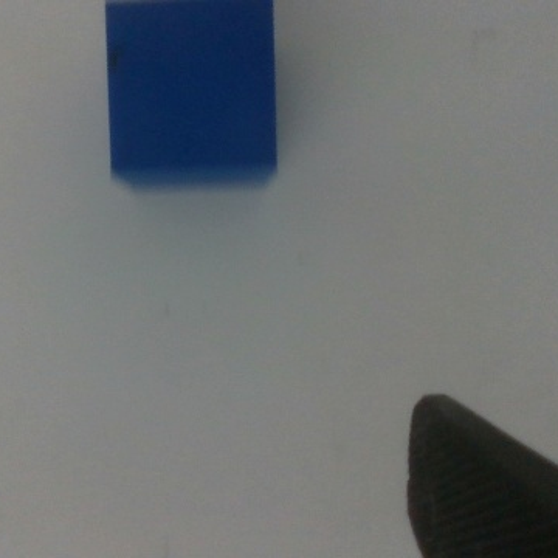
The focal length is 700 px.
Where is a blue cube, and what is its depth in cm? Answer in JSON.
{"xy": [192, 90], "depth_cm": 21.3}
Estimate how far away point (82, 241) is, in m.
0.266
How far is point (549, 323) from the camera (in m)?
0.254
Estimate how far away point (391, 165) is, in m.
0.257
